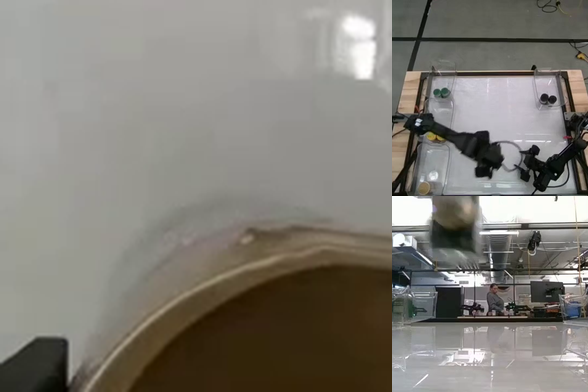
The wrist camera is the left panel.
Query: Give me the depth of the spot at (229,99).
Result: It's roughly 0.270 meters from the lens.
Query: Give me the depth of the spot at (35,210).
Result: It's roughly 0.278 meters from the lens.
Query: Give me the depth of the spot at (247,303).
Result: It's roughly 0.087 meters from the lens.
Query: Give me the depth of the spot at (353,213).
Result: It's roughly 0.270 meters from the lens.
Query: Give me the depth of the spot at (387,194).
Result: It's roughly 0.269 meters from the lens.
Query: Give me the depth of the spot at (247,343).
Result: It's roughly 0.088 meters from the lens.
